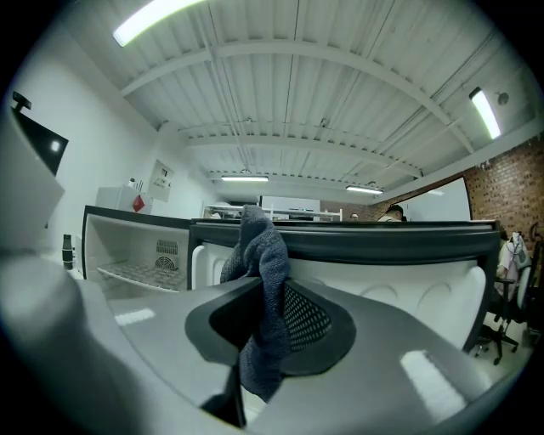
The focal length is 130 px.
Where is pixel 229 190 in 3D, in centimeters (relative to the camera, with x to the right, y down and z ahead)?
(-145.8, -78.8, 396.1)

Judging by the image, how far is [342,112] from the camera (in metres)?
1.418

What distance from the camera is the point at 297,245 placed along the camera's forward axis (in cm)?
10.9

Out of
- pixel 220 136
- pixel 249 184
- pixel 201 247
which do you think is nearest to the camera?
pixel 201 247

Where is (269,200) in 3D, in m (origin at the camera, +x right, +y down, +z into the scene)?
(-0.166, -0.442, 3.949)

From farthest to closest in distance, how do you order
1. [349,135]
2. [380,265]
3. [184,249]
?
[349,135], [184,249], [380,265]

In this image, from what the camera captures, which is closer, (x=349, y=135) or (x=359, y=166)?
(x=349, y=135)

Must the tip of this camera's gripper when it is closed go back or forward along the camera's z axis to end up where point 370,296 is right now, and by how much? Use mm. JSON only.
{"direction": "back", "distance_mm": 24}

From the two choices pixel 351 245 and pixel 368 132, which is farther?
pixel 368 132

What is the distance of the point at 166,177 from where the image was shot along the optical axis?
5.965 ft

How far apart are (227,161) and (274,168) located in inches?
49.87

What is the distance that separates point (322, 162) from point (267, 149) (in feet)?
4.319

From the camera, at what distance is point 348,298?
0.064 meters

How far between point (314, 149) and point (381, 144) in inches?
52.66

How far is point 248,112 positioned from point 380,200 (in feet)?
13.391

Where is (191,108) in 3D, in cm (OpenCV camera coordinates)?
(-129.8, -166.3, 143.5)

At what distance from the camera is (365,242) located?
0.275 feet

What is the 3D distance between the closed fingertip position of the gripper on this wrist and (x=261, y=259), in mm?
17

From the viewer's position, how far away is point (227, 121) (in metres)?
1.790

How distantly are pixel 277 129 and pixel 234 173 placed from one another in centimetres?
222.7

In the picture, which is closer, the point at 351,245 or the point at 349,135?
the point at 351,245

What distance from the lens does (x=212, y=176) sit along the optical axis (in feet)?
12.140

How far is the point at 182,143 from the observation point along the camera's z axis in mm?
2058

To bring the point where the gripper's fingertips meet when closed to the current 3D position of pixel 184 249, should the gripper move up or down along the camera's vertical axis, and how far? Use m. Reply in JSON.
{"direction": "down", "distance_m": 0.071}

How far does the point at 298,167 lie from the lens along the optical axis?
3167 millimetres

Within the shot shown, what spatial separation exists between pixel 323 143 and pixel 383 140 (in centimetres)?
114.6

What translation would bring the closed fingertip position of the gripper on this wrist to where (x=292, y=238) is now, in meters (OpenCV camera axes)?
(0.022, -0.033, 0.004)
